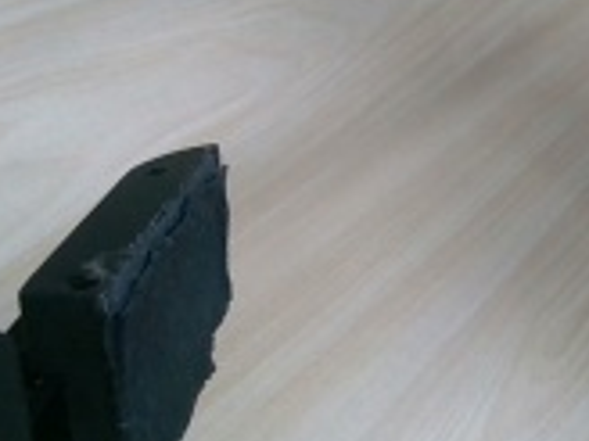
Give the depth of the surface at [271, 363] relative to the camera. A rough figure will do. around 10 inches
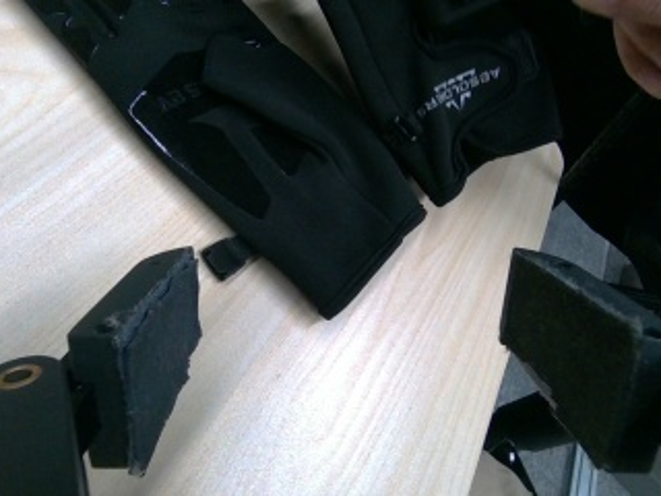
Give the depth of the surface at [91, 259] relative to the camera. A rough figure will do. around 6 inches
